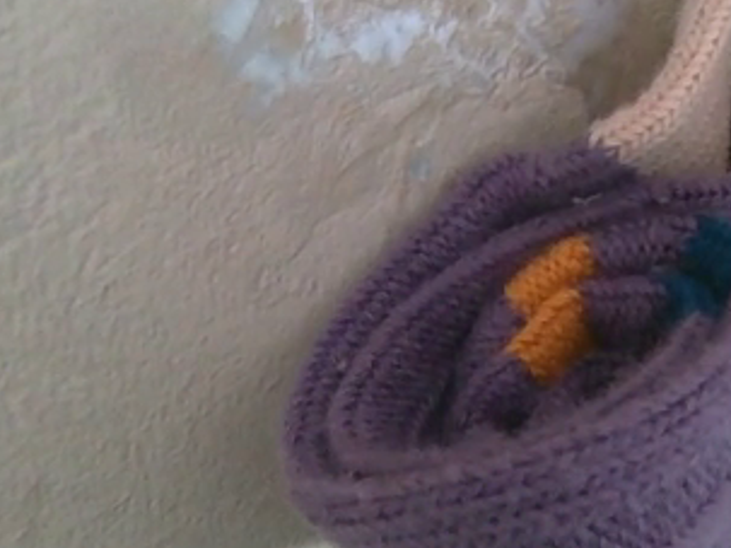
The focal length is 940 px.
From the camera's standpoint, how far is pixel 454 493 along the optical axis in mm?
69

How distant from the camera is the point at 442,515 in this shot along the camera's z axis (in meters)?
0.070

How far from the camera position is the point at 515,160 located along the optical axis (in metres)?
0.091

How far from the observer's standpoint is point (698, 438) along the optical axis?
0.240 feet

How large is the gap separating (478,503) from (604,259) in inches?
1.10

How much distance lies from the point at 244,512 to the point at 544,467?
0.039m

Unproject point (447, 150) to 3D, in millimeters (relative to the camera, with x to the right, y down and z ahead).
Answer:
(8, -12, 91)

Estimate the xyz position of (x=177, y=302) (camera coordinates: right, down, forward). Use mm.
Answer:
(-16, 3, 86)

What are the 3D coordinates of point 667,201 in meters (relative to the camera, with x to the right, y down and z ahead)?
(0.028, -0.007, 0.085)

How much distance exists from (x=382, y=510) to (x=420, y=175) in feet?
0.109

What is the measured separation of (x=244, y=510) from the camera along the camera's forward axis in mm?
97

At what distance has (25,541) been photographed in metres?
0.089

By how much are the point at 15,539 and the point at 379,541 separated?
0.115 feet

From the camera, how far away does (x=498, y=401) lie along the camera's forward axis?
8.7cm

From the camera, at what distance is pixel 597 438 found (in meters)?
0.069

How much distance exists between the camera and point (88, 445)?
0.287ft

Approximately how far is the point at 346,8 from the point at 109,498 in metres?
0.049

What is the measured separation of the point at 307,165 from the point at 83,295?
0.85 inches
